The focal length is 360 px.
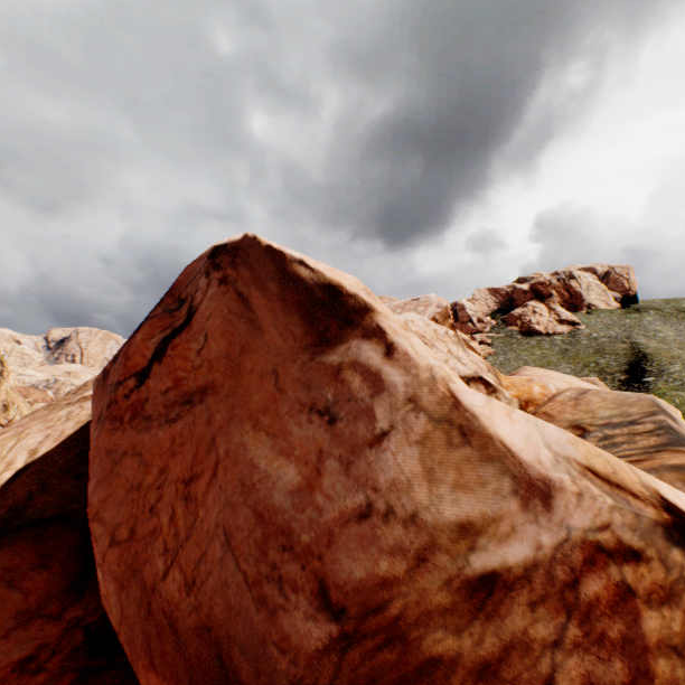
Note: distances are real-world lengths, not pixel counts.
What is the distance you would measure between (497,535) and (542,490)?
0.69 m

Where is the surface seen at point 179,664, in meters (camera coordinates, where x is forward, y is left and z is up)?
(5.32, 2.47, -4.88)

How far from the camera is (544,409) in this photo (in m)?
16.1

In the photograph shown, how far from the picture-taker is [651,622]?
3771 mm

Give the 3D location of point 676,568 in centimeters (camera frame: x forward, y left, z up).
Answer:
(389, -363, -245)

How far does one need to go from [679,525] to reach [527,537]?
174 cm

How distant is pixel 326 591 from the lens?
13.4ft

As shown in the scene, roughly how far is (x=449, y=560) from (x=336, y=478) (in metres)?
1.53

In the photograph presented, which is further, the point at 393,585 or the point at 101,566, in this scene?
the point at 101,566

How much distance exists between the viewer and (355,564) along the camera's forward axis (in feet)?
13.5

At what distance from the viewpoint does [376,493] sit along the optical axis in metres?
4.30

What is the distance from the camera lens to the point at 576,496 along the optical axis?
3.95m

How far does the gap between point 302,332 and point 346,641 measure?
3867 mm

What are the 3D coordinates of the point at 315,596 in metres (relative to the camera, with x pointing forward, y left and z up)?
(4.12, 0.32, -2.95)

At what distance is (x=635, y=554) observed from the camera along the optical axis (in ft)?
12.7

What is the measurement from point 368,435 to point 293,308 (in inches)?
93.0

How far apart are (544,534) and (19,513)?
36.2 ft

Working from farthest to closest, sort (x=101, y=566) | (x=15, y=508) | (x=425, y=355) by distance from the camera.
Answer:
(x=15, y=508)
(x=101, y=566)
(x=425, y=355)

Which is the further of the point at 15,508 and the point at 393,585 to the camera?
the point at 15,508

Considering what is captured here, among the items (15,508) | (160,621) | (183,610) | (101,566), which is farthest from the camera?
(15,508)

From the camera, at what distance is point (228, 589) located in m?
4.73

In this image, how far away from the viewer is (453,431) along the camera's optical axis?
4297mm

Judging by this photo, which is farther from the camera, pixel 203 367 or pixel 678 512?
pixel 203 367
